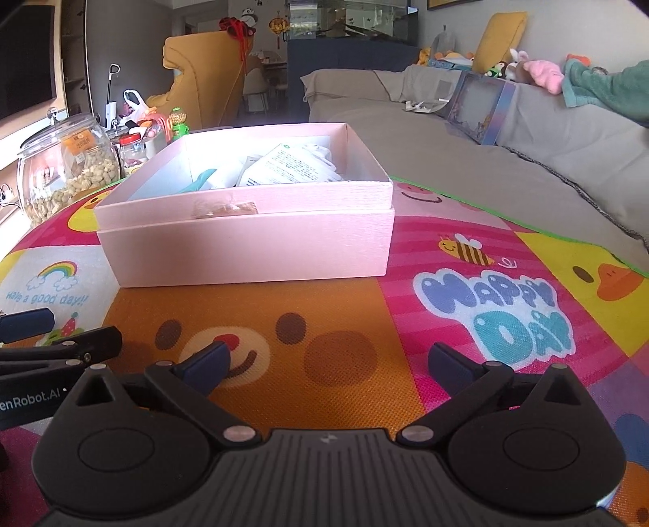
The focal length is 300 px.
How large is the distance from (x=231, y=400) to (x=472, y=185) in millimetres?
555

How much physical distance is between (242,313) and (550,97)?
42.45 inches

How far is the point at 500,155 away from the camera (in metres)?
0.749

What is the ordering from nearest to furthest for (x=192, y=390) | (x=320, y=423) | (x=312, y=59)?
(x=192, y=390)
(x=320, y=423)
(x=312, y=59)

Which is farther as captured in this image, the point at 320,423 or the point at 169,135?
the point at 169,135

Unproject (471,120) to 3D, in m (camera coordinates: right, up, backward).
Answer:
(0.584, 0.625, -1.019)

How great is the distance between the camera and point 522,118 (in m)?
0.810

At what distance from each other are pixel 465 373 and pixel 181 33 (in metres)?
6.209

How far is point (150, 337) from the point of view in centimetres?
16.1

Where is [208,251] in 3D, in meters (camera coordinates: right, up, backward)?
(-0.076, 0.014, -0.181)

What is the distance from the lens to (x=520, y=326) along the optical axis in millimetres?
175

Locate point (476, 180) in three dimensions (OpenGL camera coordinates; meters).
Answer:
(0.301, 0.189, -0.544)

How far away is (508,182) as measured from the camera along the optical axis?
554 millimetres

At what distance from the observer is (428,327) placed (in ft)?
0.564

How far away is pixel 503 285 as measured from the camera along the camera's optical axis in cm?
21.0

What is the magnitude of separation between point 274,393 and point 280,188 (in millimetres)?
109

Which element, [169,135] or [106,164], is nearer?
[106,164]

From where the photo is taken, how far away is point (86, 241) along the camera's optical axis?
9.73 inches

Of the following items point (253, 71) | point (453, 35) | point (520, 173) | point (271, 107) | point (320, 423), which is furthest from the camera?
point (271, 107)

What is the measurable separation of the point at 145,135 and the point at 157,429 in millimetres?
960

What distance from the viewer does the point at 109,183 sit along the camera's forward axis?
1.686 ft

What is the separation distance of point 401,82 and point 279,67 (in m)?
2.515

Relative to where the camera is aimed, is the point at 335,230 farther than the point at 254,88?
No
